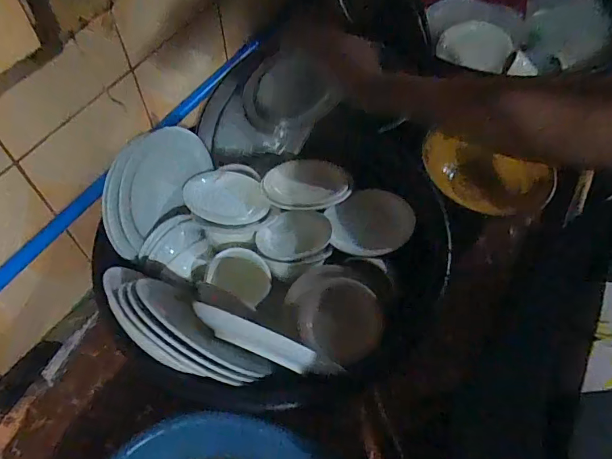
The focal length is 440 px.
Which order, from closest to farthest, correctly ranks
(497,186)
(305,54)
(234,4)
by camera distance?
(305,54), (497,186), (234,4)

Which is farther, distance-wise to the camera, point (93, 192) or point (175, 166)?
point (175, 166)

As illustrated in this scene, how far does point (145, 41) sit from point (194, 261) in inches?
12.50

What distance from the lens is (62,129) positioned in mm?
530

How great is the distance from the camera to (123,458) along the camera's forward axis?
454 millimetres

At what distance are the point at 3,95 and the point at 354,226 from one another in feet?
1.547

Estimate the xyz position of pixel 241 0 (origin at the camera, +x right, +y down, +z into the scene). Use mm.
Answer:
(-121, -429, 815)

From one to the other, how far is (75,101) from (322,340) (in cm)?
43.9

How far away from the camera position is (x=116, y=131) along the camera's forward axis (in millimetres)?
604

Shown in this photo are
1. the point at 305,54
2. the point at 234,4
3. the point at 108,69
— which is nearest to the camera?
the point at 108,69

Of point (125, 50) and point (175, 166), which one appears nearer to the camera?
point (125, 50)

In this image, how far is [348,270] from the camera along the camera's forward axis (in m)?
0.615

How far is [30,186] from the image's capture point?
0.522 meters

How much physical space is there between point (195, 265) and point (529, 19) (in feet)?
2.729

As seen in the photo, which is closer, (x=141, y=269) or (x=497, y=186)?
(x=141, y=269)

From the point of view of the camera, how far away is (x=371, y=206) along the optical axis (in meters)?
0.677

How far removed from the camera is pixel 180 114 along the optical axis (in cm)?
69.6

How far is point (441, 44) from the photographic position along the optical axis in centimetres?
86.5

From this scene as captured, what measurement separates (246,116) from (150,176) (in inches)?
7.36

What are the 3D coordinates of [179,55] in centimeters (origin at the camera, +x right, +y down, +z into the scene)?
(-19.2, -26.4, 65.5)

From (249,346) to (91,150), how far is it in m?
0.345

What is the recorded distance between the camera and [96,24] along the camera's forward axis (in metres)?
0.511

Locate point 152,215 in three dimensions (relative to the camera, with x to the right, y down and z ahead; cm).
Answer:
(-23.9, -2.2, 66.5)
